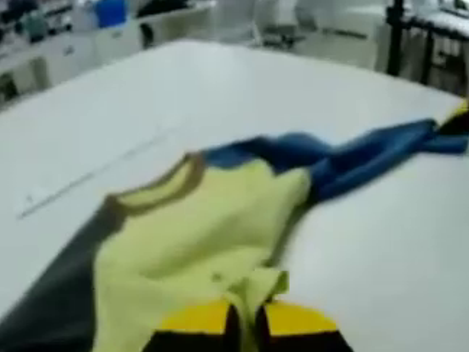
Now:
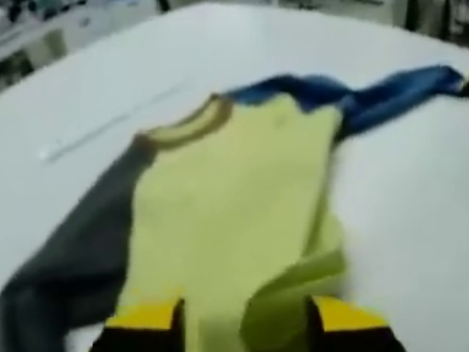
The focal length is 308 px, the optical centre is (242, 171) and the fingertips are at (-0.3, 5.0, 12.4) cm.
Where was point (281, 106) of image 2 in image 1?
[253, 171]
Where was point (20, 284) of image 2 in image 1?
out of view
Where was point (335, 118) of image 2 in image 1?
[303, 183]
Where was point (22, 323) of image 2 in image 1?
out of view
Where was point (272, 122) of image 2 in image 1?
[244, 188]
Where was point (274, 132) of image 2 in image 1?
[244, 198]
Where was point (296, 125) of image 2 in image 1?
[265, 190]
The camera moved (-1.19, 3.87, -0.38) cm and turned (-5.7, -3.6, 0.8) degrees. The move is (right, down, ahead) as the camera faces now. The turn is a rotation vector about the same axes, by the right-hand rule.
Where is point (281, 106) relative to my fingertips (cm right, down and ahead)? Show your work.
Same point in image 1: (253, 171)
Lens distortion: small
Without the rotation = (253, 171) rotated by (5.7, 3.6, -0.8) degrees = (272, 140)
Parallax in y = 140 - 106 = 34 px
Pixels from centre = 140 - 171 = -31 px
Depth = (focal length * move down - pixels from centre * move ahead) / parallax = (308 * 3.87 - (-31) * (-0.38)) / 34 = (1191.96 - 11.78) / 34 = 1180.18 / 34 = 34.7 cm
Right of the camera = (x - centre x) * depth / focal length = (281 - 242) * 34.7 / 308 = 4.4 cm
Down from the camera = (y - centre y) * depth / focal length = (106 - 171) * 34.7 / 308 = -7.3 cm
Offset = (right, down, depth) - fingertips = (4.4, -7.3, 34.7) - (-0.3, 5.0, 12.4) = (4.7, -12.3, 22.3) cm
Between the fingers? no
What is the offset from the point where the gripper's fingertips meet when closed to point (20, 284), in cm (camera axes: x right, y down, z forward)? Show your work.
Same point in image 1: out of view, so can't triangulate
Depth by eye: about 19.6 cm
Right of the camera: about -18.6 cm
Down from the camera: about 9.5 cm
Offset = (right, down, depth) - fingertips = (-18.6, 9.5, 19.6) - (-0.3, 5.0, 12.4) = (-18.3, 4.5, 7.2) cm
Between the fingers? no
